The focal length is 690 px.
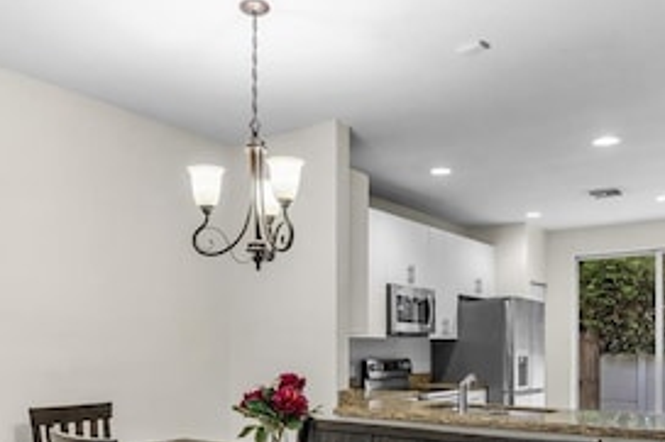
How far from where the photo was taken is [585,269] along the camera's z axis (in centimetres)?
735

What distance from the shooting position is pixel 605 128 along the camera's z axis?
13.6ft

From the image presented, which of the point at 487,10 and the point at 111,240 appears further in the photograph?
the point at 111,240

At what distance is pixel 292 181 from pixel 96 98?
1619 mm

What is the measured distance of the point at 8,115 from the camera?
3412 mm

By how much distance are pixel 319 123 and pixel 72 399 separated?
2.04 metres

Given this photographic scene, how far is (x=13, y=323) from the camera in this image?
3.27m

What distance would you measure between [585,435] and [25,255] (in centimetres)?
276

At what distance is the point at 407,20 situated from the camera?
288cm

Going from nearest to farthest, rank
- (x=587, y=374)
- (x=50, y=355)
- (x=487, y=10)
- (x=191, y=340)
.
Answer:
(x=487, y=10), (x=50, y=355), (x=191, y=340), (x=587, y=374)

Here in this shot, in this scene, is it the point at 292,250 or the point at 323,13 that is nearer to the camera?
the point at 323,13

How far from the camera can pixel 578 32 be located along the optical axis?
9.72 feet

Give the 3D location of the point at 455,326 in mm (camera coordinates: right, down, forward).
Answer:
(1093, 957, 6086)

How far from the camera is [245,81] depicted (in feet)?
11.5

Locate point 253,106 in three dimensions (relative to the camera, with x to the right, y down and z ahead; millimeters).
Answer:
(-407, -556, 3678)

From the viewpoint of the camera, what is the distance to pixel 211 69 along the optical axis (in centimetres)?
337

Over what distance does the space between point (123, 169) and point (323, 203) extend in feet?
3.68

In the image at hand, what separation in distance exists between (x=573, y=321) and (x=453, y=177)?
2973 mm

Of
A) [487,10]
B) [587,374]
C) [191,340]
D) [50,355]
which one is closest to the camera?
[487,10]

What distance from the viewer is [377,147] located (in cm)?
453

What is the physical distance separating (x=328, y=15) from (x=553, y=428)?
6.57ft

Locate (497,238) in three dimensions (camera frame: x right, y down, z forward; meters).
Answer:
(1.69, 0.22, 7.18)

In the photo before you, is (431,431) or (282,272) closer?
(431,431)
